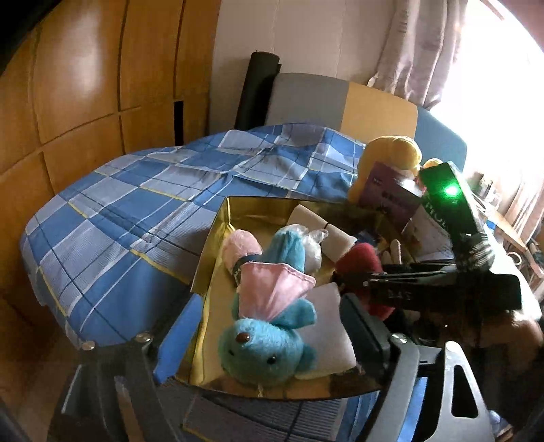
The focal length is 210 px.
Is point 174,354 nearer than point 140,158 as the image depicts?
Yes

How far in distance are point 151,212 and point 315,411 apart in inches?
15.94

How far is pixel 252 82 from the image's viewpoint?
2.990 ft

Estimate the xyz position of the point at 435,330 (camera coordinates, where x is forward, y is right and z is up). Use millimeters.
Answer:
(173, 198, -111)

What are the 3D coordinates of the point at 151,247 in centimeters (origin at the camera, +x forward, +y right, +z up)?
(28.9, -18.5, -1.5)

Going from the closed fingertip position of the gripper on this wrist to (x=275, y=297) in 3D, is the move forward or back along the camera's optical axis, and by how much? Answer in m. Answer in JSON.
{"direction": "forward", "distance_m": 0.039}

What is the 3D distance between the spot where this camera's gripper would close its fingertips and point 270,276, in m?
0.050

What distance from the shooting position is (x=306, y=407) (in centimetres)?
14.8

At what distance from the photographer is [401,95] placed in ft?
2.573

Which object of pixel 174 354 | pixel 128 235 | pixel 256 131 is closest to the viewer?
pixel 174 354

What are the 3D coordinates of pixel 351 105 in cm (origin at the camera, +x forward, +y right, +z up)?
(80.2, 39.1, 63.3)

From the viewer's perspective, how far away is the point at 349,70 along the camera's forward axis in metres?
0.851

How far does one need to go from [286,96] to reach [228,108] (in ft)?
1.621

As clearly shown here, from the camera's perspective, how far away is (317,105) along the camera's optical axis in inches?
33.30

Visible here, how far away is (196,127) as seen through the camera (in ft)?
3.714

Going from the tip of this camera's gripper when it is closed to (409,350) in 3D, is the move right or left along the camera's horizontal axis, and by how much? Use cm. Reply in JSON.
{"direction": "right", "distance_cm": 5.6}

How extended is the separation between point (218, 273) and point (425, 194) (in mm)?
340

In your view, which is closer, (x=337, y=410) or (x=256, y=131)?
(x=337, y=410)

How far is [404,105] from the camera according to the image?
2.365 feet

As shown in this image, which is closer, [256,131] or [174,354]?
[174,354]

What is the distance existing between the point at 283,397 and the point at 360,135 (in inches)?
40.34

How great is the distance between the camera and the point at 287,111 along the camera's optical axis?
2.944ft

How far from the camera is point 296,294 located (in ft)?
0.577

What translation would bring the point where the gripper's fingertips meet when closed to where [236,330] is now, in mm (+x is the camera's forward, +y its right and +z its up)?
(13, -24, -34)

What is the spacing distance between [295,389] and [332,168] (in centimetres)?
54.3

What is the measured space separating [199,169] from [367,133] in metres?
0.792

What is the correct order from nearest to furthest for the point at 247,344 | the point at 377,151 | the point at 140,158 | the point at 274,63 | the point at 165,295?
1. the point at 247,344
2. the point at 165,295
3. the point at 377,151
4. the point at 140,158
5. the point at 274,63
